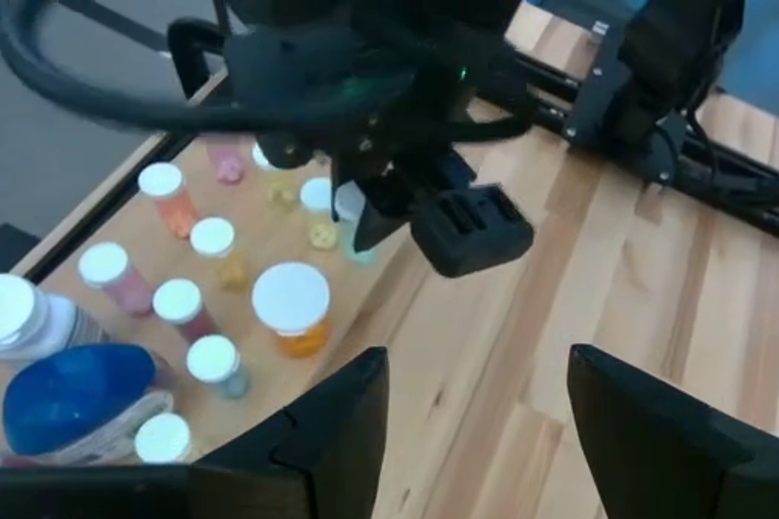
Is the width of the cap located at (290, 299) shorter than 2 centimetres? No
To get to the yellowish bottle located at (214, 233), must the rounded blue bottle located at (80, 399) move right or left in the picture? Right
From the camera's view, compared with the rounded blue bottle located at (80, 399), is the cap located at (290, 299) right or left? Right
